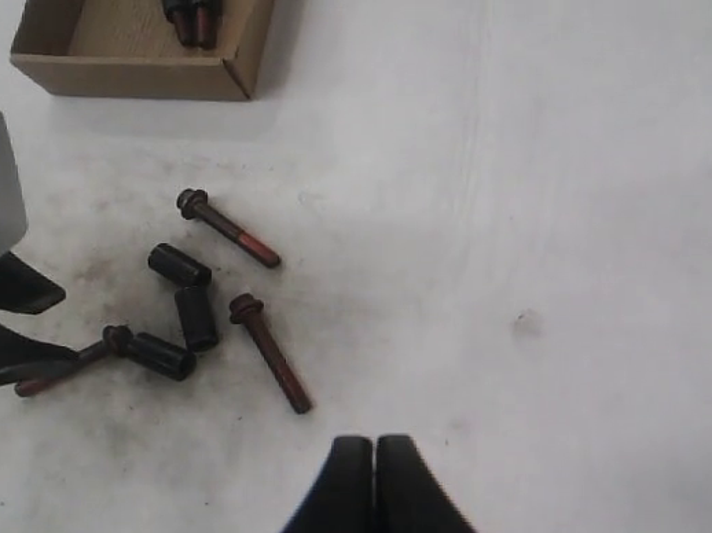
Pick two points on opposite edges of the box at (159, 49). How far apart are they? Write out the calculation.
Real size ≈ 16.6 cm
Edge pixels: (11, 49), (263, 49)
Apparent size = 263 - 11 = 252 px
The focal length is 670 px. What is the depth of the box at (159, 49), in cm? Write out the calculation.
Distance from the camera = focal length * real size / apparent size = 670 * 16.6 / 252 = 44.1 cm
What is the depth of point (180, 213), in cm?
42.1
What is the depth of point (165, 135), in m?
0.443
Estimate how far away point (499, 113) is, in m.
0.399
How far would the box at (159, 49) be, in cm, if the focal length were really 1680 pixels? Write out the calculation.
Distance from the camera = focal length * real size / apparent size = 1680 * 16.6 / 252 = 110.7 cm
